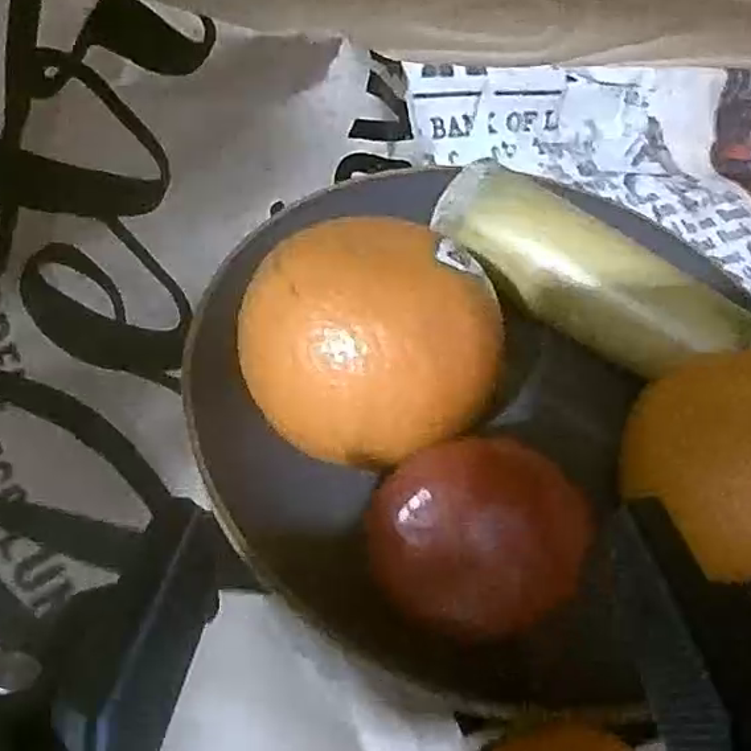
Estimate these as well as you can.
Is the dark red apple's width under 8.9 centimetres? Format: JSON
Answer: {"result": true}
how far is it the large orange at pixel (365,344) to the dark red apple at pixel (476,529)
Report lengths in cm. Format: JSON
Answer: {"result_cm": 4.8}
